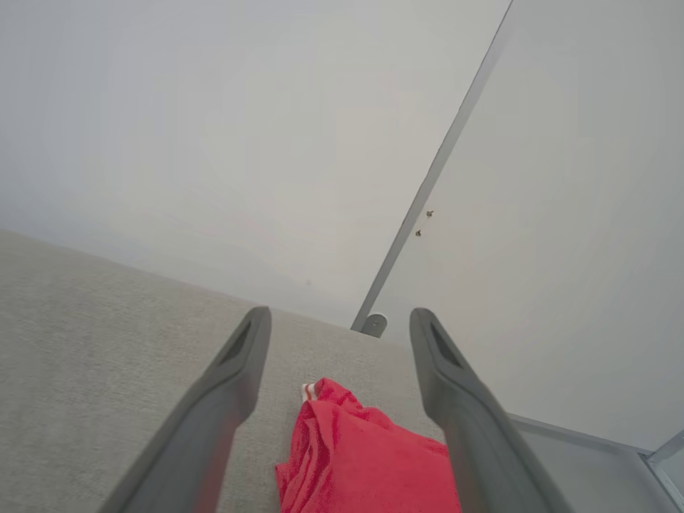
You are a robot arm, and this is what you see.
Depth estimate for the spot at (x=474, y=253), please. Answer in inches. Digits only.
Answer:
27.1
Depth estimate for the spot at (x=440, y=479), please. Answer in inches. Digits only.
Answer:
9.6
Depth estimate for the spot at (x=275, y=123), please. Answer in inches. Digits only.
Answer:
18.4
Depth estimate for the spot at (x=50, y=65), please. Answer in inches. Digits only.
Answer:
16.1
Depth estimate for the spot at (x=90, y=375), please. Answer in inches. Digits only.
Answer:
9.7
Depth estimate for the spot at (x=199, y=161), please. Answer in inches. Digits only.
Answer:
18.9
